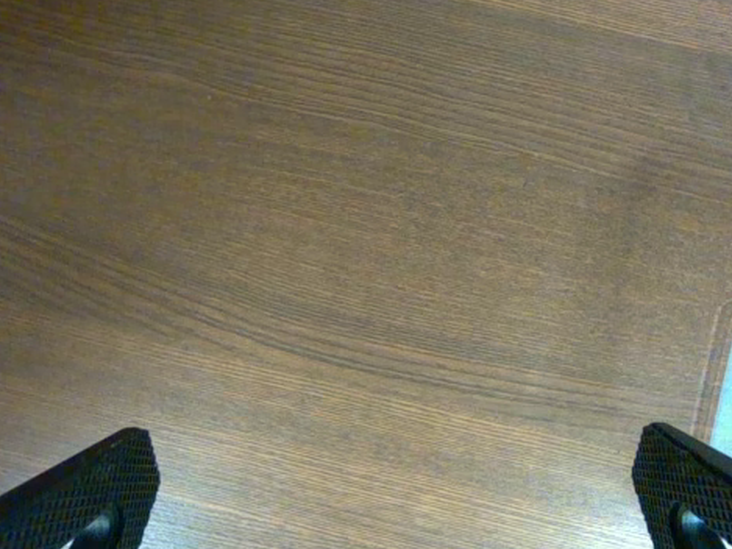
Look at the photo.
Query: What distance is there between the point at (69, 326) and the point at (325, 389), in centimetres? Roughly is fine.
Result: 18
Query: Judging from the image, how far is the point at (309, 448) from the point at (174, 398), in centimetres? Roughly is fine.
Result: 10
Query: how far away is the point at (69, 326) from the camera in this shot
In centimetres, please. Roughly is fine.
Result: 35
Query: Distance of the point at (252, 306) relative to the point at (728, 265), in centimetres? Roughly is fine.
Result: 32
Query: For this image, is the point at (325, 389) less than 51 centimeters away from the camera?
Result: Yes
